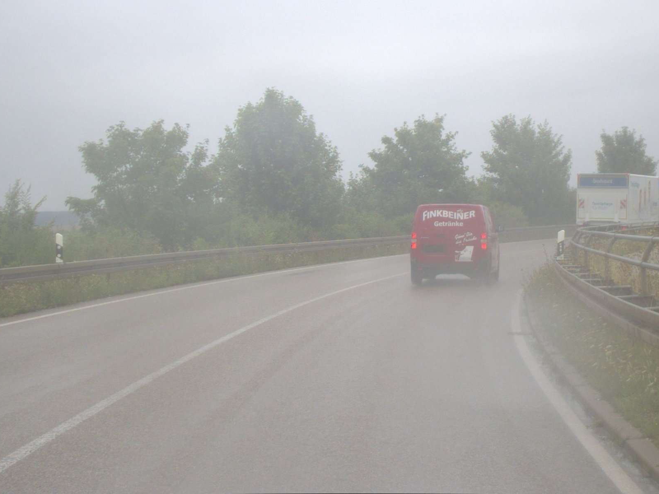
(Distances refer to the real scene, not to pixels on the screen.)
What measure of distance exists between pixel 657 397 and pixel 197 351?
285 inches

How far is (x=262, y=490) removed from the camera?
8047 mm

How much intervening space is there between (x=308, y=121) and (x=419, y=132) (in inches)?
778

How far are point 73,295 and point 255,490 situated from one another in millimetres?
17331

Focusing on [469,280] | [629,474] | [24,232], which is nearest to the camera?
[629,474]

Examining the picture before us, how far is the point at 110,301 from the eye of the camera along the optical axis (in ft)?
85.0

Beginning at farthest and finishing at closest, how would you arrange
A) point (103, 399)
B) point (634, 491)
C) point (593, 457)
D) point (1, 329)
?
point (1, 329), point (103, 399), point (593, 457), point (634, 491)

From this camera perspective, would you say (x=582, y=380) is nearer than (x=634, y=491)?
No

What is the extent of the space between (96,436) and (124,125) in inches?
1399

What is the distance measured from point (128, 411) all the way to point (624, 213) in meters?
58.0

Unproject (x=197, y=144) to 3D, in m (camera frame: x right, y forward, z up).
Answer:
(-4.21, 45.13, 3.25)

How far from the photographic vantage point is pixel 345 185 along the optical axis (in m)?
57.0

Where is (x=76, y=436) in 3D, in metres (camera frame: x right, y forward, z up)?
(-1.79, 10.04, -1.33)

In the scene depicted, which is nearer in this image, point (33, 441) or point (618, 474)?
point (618, 474)

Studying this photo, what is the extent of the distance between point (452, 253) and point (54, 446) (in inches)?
903

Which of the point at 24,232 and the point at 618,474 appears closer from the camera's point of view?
the point at 618,474

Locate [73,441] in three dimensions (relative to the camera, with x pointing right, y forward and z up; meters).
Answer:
(-1.75, 9.65, -1.32)

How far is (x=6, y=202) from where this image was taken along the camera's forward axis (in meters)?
40.4

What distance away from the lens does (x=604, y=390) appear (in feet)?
39.2

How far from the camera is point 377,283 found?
3315 centimetres

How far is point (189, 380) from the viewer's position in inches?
535

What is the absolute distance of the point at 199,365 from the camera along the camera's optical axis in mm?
14743

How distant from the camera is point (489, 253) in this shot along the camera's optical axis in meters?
31.8
